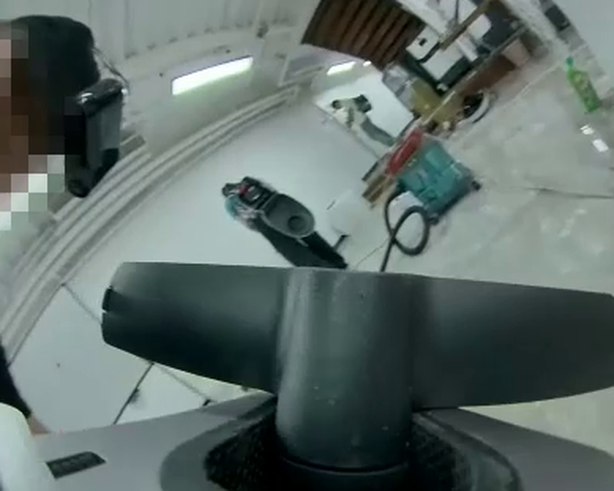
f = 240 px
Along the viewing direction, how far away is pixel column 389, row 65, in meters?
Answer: Roughly 3.27 meters from the viewpoint.
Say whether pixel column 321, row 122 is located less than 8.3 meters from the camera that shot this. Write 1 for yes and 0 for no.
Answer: 1
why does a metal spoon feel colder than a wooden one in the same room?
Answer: Metal conducts heat away from your hand faster than wood does.
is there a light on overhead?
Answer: Yes, a bright strip light is on at the top of the view.
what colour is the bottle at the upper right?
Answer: The bottle is green.
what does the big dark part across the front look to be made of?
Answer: dark plastic, by the look of it
